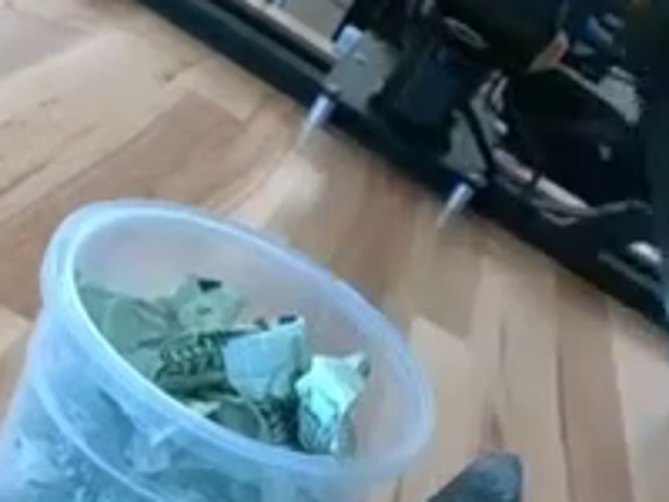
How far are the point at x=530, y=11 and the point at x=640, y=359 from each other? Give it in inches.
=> about 9.1 inches
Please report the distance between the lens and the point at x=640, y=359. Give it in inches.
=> about 26.7 inches
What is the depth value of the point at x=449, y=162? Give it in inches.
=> about 29.0 inches
